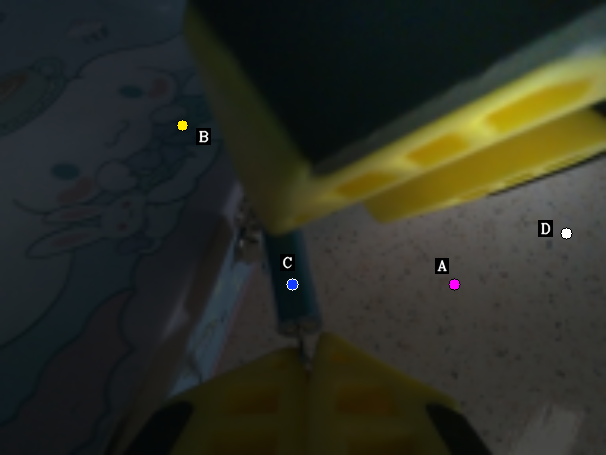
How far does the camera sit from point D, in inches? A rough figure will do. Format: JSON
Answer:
{"value_in": 8}
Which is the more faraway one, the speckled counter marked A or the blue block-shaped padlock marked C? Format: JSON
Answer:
{"value": "speckled counter"}
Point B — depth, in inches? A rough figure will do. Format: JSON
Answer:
{"value_in": 4}
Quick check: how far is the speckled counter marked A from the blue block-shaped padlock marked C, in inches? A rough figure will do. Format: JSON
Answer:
{"value_in": 4}
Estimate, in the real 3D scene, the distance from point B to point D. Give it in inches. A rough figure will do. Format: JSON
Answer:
{"value_in": 8}
